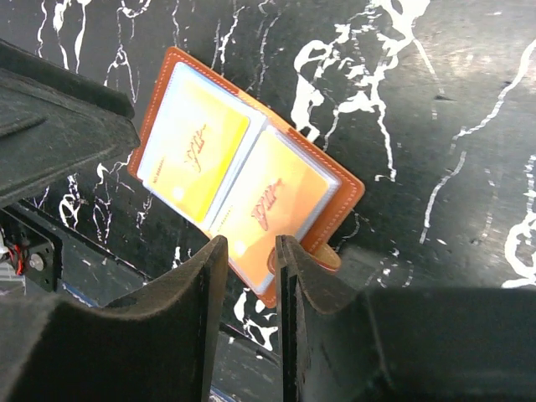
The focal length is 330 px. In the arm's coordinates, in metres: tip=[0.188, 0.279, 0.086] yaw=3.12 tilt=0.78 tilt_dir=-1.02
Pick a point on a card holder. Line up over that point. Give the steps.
Card holder: pixel (332, 213)
Where the gripper would land: (292, 214)
Error right in the picture: about 0.023 m
Error up in the picture: about 0.002 m
Picture right, in the arm's axes = (cos(yaw), sin(yaw)) = (cos(3.12), sin(3.12)) = (-1.000, 0.022)
Picture up, in the arm's axes = (-sin(yaw), cos(yaw)) = (-0.022, -1.000)
Move = error right * picture right + error up * picture up = 0.023 * (-1.000, 0.022) + 0.002 * (-0.022, -1.000) = (-0.023, -0.001) m
Target = tip + move = (0.188, 0.279) + (-0.023, -0.001) = (0.165, 0.278) m
Distance to move = sqrt((-0.023)^2 + (-0.001)^2) = 0.023 m
Already lined up (within 0.02 m)? 0.023 >= 0.02, so no
